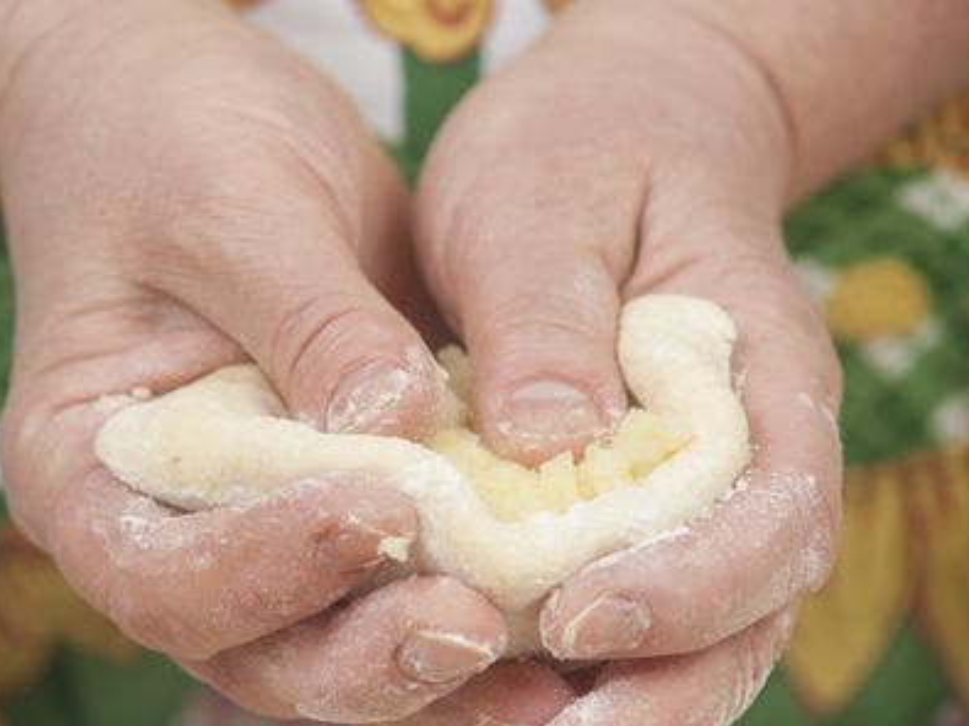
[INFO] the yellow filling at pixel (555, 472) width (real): 4 cm
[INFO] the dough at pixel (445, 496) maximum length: 10 cm
